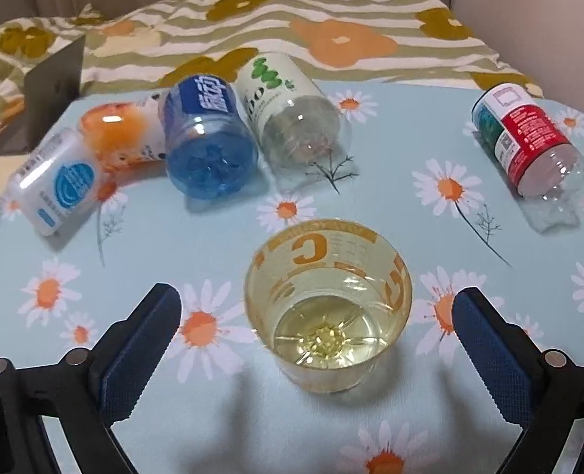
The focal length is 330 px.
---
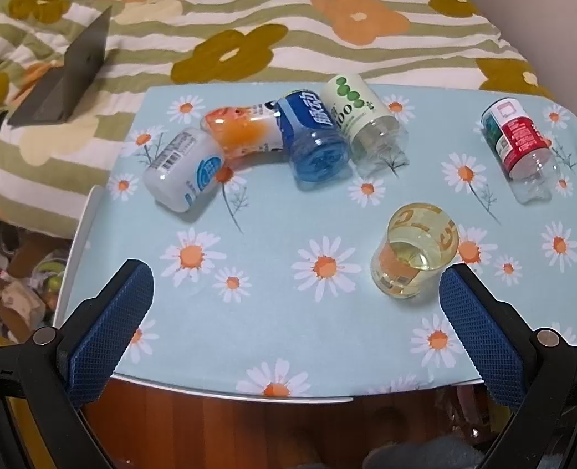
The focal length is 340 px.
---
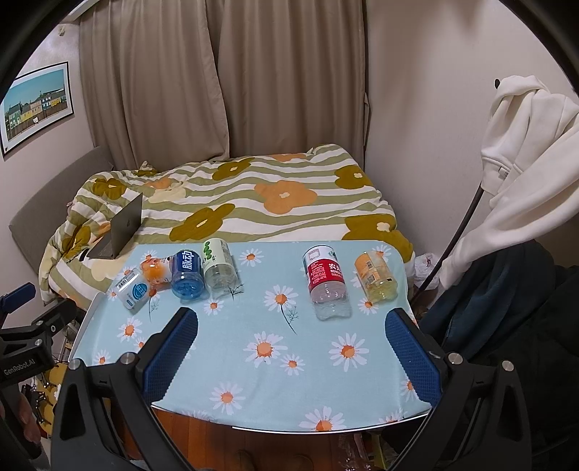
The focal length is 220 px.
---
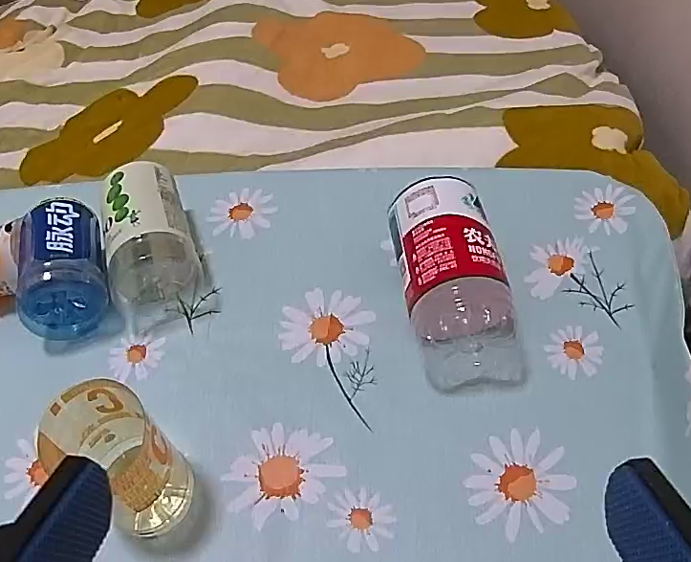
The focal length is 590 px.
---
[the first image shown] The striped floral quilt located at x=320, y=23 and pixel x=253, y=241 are eighty-five centimetres apart.
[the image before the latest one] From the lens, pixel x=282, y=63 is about one hundred nine centimetres away.
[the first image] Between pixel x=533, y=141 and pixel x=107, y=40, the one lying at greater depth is pixel x=107, y=40.
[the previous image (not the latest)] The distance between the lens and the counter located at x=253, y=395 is twenty-seven centimetres.
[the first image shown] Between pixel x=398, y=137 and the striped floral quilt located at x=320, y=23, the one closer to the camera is pixel x=398, y=137.
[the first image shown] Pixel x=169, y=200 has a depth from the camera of twenty-four centimetres.
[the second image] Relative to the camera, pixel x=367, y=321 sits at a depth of thirty centimetres.
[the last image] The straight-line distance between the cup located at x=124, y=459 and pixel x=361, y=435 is fourteen centimetres.
